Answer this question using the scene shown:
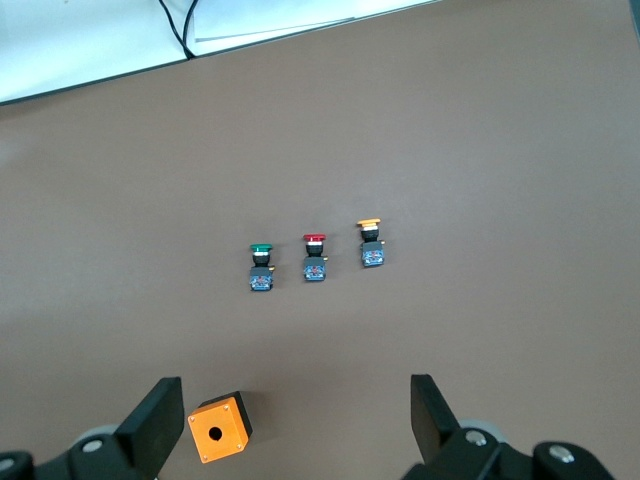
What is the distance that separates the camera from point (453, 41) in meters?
0.671

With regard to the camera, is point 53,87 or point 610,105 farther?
point 53,87

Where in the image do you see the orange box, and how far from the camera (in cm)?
(219, 426), 61.1 cm

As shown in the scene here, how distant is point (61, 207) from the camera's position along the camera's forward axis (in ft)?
2.317

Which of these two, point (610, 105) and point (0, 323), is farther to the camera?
point (0, 323)

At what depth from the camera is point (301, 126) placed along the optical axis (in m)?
0.683

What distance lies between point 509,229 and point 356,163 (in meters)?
0.285

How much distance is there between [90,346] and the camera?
2.279 ft

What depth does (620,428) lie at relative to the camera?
637 millimetres

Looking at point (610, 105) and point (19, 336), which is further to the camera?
point (19, 336)

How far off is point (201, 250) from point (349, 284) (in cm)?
26.9

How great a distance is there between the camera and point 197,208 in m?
0.691

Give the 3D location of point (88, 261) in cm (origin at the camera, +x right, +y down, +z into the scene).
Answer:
(-42.6, 3.6, 70.0)

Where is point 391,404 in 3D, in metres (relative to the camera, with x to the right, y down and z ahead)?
(0.118, 0.279, 0.660)

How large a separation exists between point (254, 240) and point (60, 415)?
47.5 centimetres

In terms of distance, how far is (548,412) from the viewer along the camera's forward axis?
644 millimetres

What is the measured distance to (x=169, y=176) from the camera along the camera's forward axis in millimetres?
695

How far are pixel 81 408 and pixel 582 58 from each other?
42.29 inches
